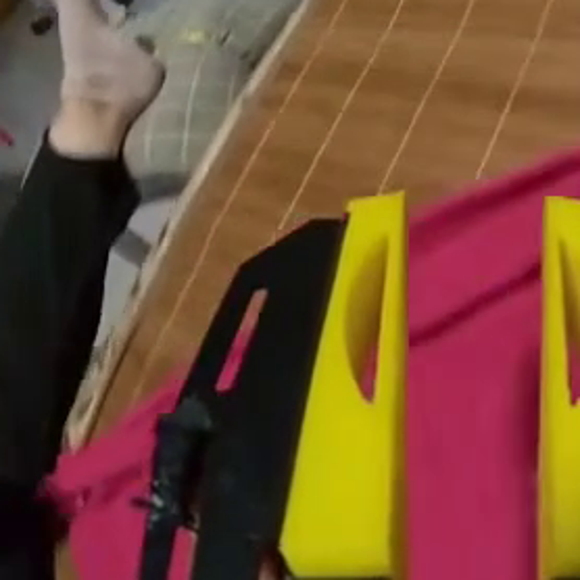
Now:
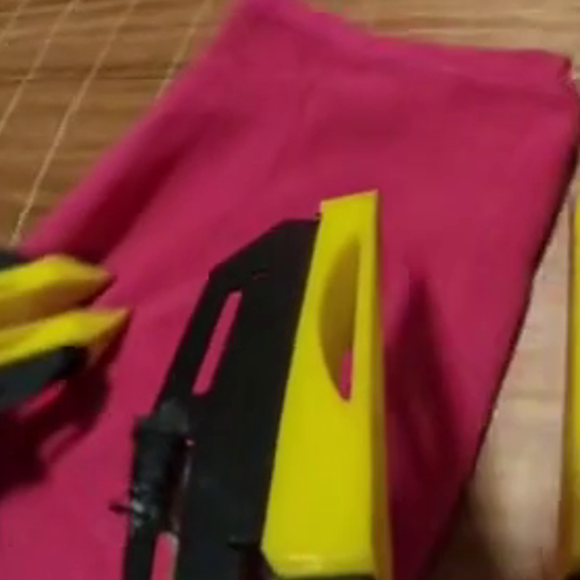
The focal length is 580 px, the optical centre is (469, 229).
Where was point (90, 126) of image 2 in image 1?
[522, 153]
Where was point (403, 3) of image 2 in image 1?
out of view
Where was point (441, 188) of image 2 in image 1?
out of view
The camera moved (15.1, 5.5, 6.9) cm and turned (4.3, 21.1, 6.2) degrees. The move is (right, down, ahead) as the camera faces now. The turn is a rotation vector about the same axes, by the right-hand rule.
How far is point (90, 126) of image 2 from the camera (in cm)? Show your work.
In image 1: (522, 153)
Lens distortion: too large to triangulate
Estimated depth ≈ 37.4 cm
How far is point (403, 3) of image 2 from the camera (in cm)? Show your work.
In image 1: out of view, so can't triangulate
Estimated depth ≈ 38.7 cm
